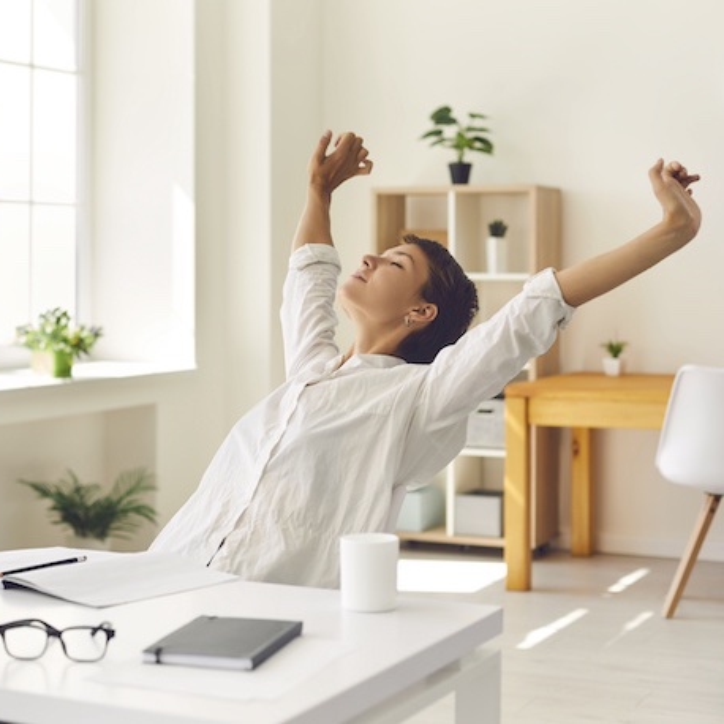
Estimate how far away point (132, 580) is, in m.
2.04
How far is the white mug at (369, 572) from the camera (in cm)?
183.8
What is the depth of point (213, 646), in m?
1.63
